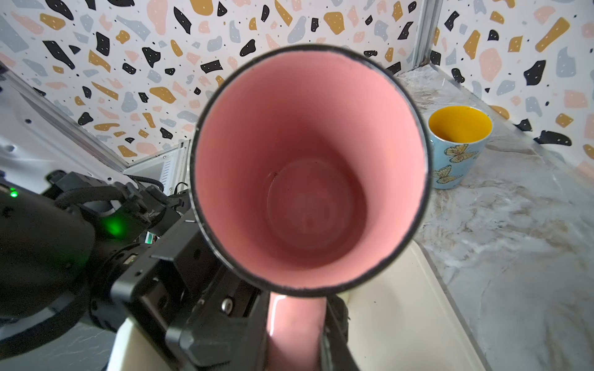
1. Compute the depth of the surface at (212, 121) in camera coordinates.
It's 6.5 centimeters away.
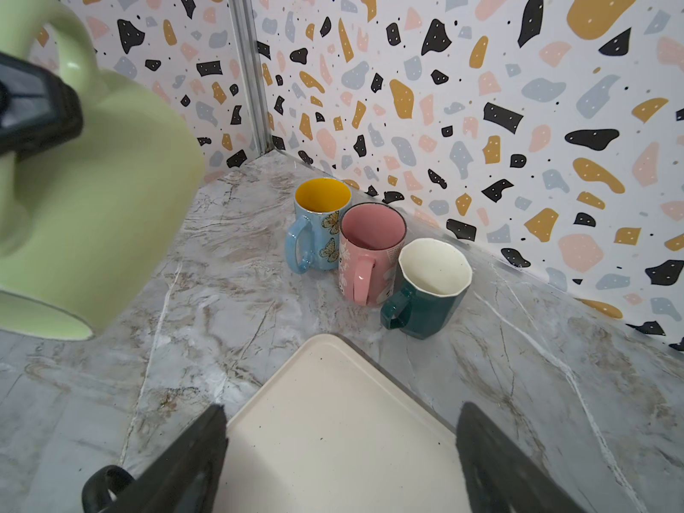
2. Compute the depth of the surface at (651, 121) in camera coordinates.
It's 32.1 centimeters away.
